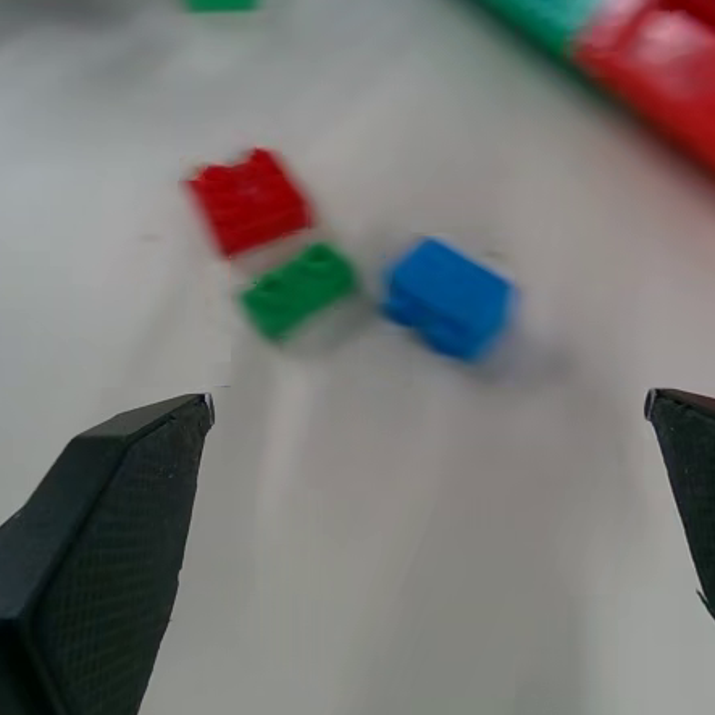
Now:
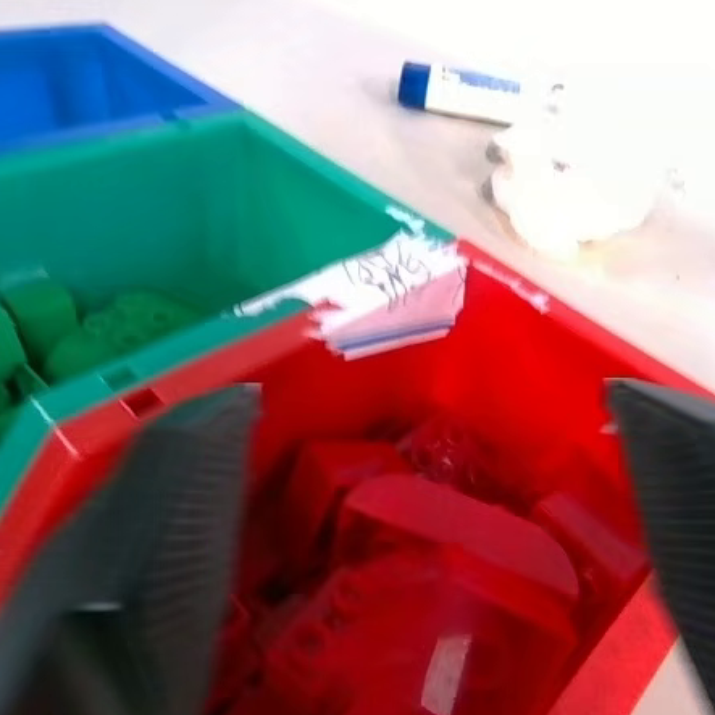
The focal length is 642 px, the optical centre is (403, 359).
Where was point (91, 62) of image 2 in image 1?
out of view
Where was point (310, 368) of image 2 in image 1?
out of view
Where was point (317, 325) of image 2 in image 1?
out of view
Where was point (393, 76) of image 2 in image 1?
out of view
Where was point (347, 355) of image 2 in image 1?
out of view
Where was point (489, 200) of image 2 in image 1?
out of view
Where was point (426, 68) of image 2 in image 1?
out of view
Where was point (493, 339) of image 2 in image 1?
out of view
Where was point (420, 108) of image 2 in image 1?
out of view
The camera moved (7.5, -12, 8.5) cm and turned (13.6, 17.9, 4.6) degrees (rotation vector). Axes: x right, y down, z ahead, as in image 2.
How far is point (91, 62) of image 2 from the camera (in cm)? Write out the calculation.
Same point in image 1: out of view, so can't triangulate
Depth by eye ≈ 32.1 cm
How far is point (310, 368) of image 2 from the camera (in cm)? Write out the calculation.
Same point in image 1: out of view, so can't triangulate
Depth by eye ≈ 16.7 cm
